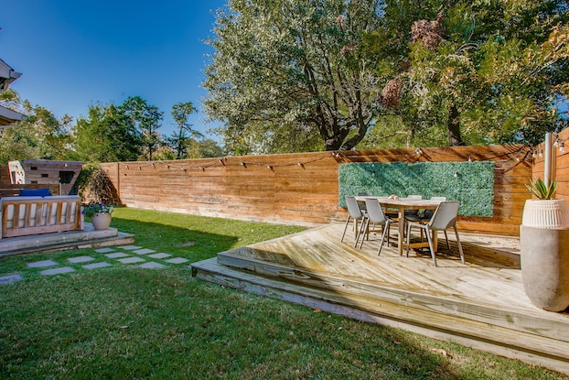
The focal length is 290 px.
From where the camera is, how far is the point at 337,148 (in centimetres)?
1014

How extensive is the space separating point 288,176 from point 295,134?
387 cm

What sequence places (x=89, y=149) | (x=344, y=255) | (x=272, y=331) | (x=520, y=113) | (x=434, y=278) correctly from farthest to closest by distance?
(x=89, y=149) → (x=520, y=113) → (x=344, y=255) → (x=434, y=278) → (x=272, y=331)

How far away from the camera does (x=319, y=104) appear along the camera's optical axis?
9.04 metres

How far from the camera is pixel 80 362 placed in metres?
1.87

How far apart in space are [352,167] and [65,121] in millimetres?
23915

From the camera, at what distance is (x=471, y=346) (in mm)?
2204

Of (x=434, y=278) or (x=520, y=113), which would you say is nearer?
(x=434, y=278)

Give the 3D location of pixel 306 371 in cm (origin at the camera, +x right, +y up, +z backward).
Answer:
(14, -116, -185)

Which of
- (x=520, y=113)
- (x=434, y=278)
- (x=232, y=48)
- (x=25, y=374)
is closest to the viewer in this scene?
(x=25, y=374)

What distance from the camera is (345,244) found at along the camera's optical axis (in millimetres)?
4476

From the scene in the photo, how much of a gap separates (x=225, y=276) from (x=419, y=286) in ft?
6.99

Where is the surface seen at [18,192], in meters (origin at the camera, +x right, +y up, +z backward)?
(-6.32, -0.06, -6.78)

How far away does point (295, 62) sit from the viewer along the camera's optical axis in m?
8.45

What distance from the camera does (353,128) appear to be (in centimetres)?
1290

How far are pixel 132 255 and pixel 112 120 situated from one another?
16.4 m

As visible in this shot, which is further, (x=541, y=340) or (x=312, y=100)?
(x=312, y=100)

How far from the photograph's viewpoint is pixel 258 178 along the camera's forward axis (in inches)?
329

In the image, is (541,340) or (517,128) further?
(517,128)

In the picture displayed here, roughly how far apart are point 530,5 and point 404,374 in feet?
26.9

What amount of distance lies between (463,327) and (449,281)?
2.09ft

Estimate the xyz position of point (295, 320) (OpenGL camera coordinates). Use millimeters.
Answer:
(100, -1153, -2548)

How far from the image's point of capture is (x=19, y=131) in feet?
57.1
